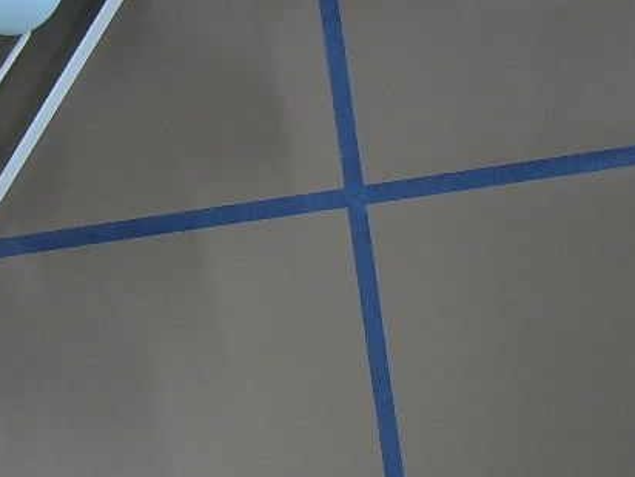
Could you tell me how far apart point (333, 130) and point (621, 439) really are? 21.9 centimetres
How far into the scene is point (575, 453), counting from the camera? 37.1 centimetres
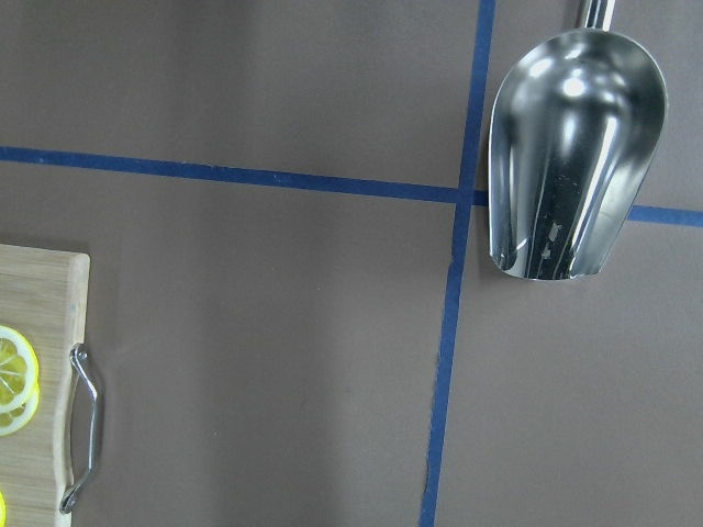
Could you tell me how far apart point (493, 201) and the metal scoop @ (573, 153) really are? 5.4 centimetres
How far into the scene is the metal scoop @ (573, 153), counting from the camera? 30.7 centimetres
